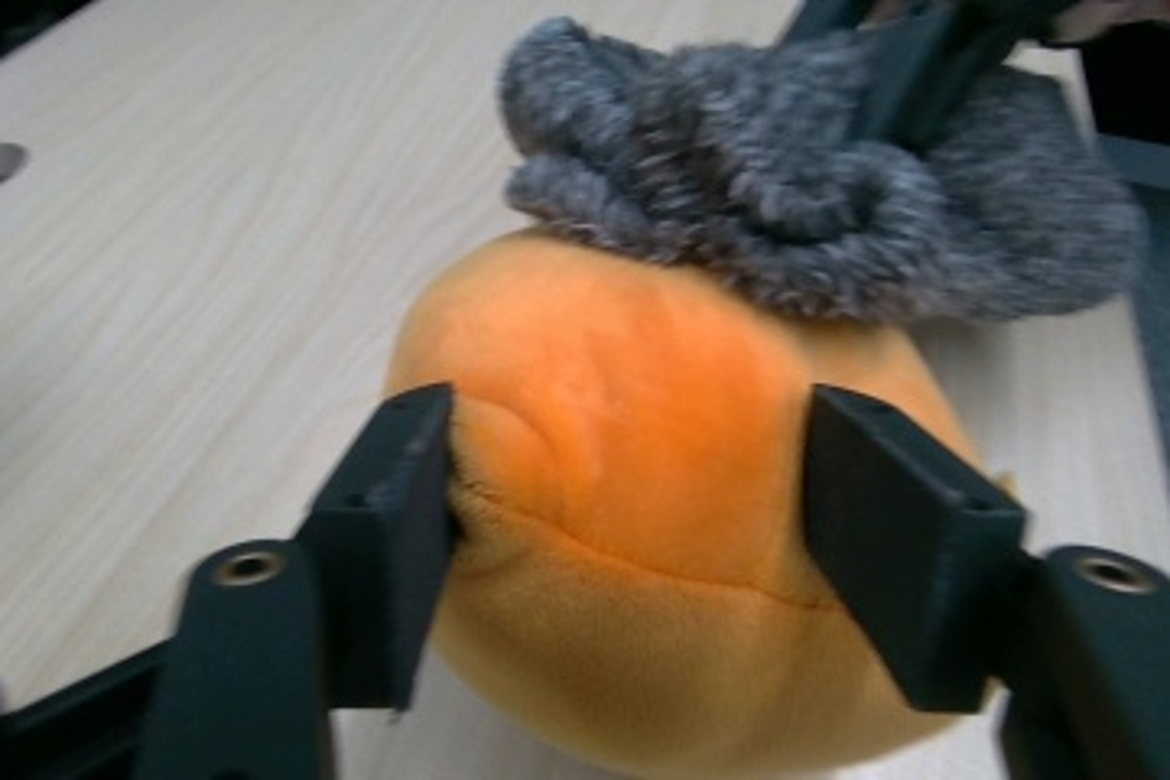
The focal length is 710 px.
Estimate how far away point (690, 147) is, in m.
0.13
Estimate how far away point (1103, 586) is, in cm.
6.3
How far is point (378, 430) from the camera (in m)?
0.09
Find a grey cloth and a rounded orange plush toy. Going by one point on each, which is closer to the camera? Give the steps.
Grey cloth: pixel (697, 167), depth: about 12.7 cm
Rounded orange plush toy: pixel (648, 625), depth: about 9.7 cm
Depths: 9.7 < 12.7
Closer: rounded orange plush toy
